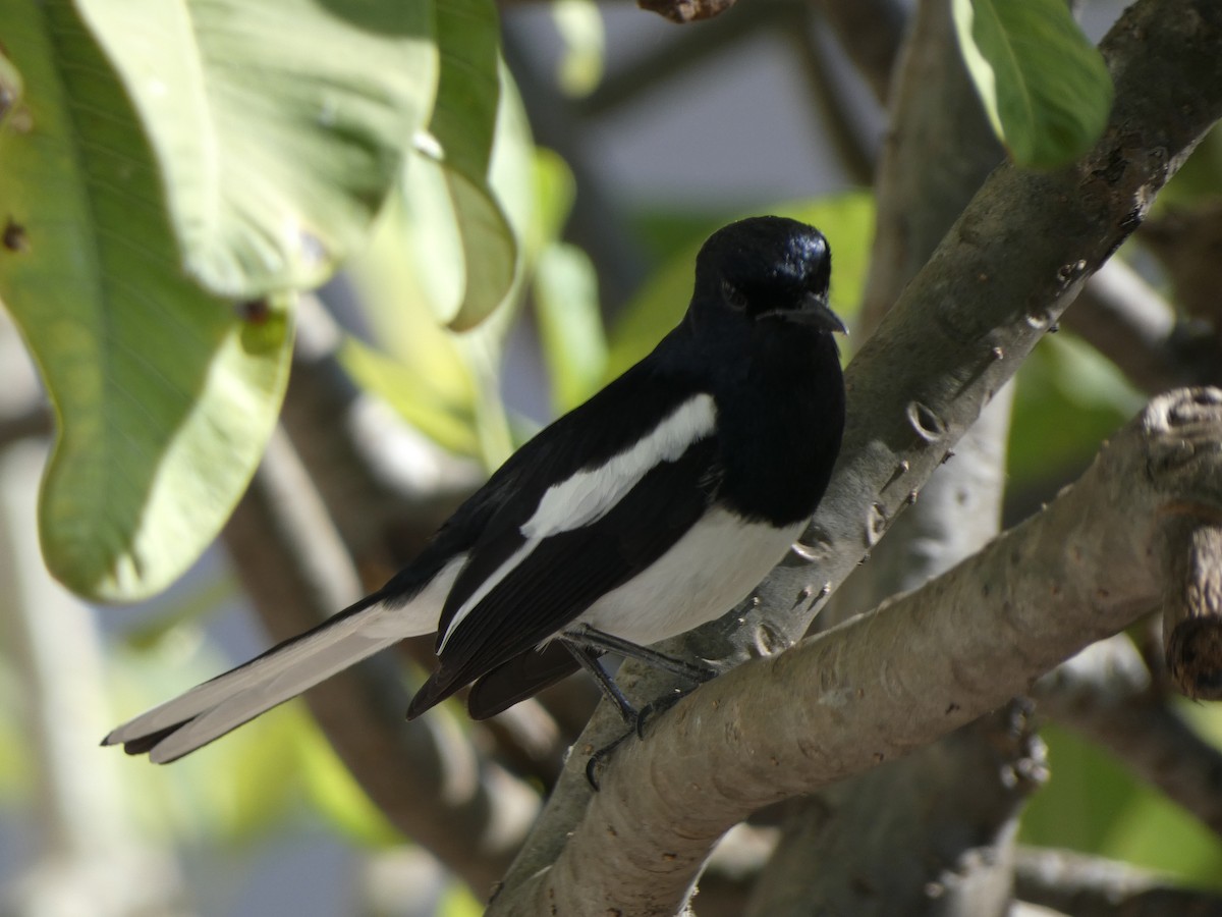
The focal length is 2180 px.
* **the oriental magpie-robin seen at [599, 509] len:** 178 millimeters
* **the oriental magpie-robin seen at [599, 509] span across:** 63 millimeters
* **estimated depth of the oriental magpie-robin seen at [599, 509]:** 476 millimeters
